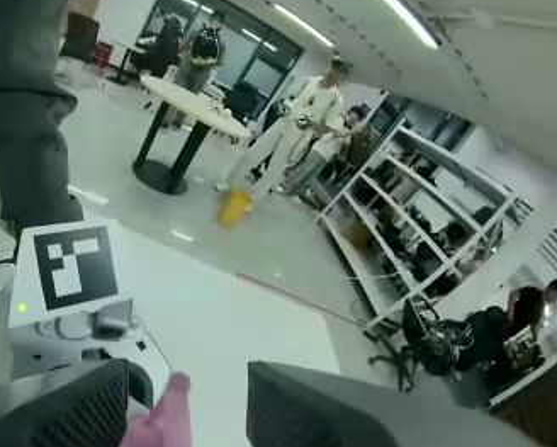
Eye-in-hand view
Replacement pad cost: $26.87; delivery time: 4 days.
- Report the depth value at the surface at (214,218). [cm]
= 218.3
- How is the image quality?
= The image is somewhat soft and low in detail, with a tilted wide-angle view.
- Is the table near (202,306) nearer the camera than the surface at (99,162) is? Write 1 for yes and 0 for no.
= 1
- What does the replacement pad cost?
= The replacement pad costs $26.87.
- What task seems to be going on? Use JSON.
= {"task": "unclear; a gripper is held open near a pink object over a white surface"}
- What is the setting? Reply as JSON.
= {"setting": "indoor workspace or lab with people, tables and shelves"}
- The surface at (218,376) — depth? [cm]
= 32.3
